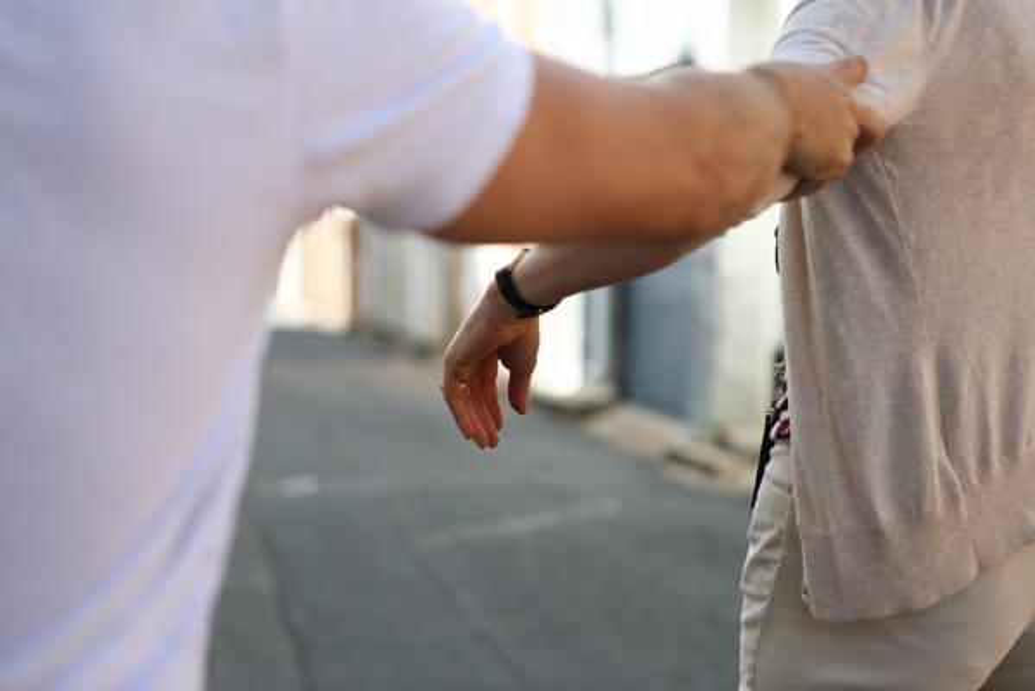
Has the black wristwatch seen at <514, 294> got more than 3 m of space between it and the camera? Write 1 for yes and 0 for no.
0
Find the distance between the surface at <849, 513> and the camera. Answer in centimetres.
It's 212.8 cm away.
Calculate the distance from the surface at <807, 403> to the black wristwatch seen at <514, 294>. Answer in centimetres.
It comes to 31.8 cm.
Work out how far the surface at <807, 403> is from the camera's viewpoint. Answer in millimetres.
2137 mm or so.
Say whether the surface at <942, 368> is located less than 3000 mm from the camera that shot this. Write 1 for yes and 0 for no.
1
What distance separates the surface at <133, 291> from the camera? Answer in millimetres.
1491 mm from the camera.
